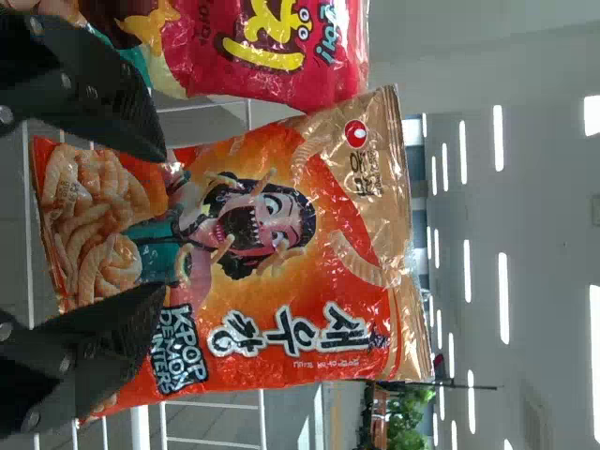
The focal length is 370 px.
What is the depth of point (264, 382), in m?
0.214
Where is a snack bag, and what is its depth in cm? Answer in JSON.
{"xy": [277, 244], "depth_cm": 19.5}
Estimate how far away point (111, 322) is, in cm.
13.2
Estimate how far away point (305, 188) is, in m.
0.195
